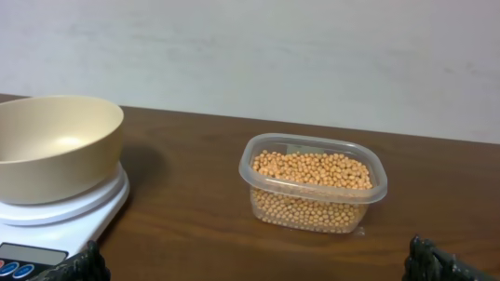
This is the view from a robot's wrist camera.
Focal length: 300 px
How far ahead of the fingertips is the bowl @ (39, 144), measured along the gripper's pointing direction? About 11.2 inches.
Where does the bowl @ (39, 144) sit, left or right, with respect to the gripper? Left.
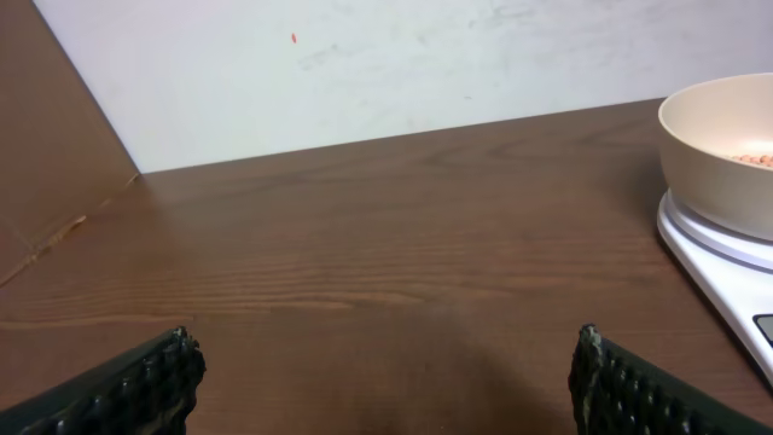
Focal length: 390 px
How far ahead of the fingertips is the scale @ (726, 259), measured along the gripper's pointing direction? About 6.1 inches.
Where does the bowl @ (715, 115) sit, left or right, with respect to the gripper? Right.
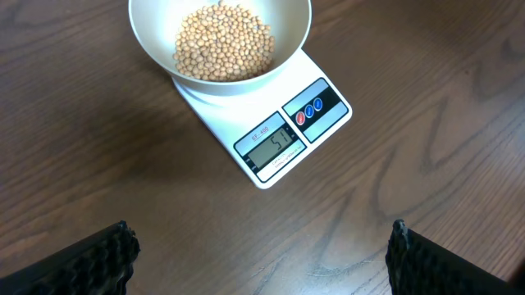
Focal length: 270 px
How far ahead of the fingertips is the scale @ (272, 123), measured along the gripper's pointing direction? About 8.5 inches.
Where does the white bowl @ (156, 15) sit, left or right, with respect to the gripper? Left.
